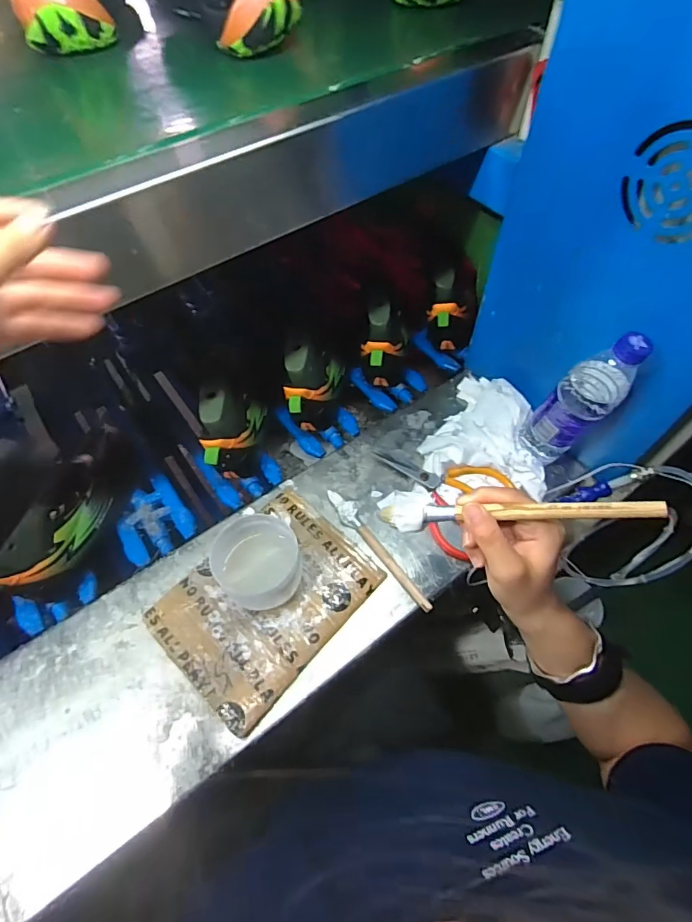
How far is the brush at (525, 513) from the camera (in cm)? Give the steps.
Edge pixels: (383, 519), (669, 515)
Physical size across the line of sight ≈ 20.4 cm
Apparent size = √((669 - 383)² + (519 - 515)²) = 286 px
Focal length ≈ 470 px
Distance from the camera = focal length · physical size / apparent size = 470 · 20.4 / 286 = 33.5 cm
